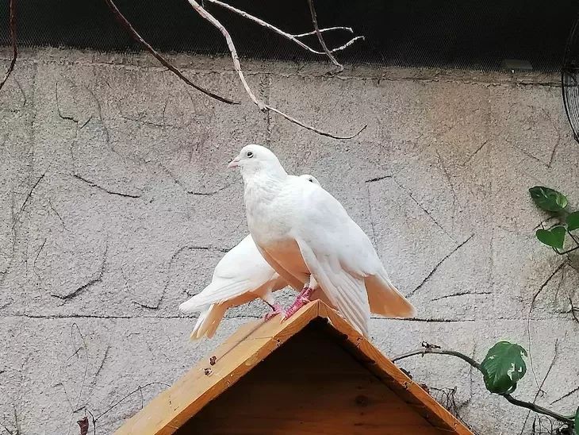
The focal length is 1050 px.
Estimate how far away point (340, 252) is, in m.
1.551
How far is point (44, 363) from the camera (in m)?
2.098
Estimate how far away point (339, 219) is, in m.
1.580
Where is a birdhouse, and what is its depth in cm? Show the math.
Location: (294, 386)
Endpoints: (118, 429), (463, 425)
Apparent size = sqrt((463 - 118)^2 + (429 - 425)^2) = 345 px
Physical size ≈ 46.0 cm
Distance from the camera = focal length * physical size / apparent size = 1050 * 46.0 / 345 = 140.0 cm
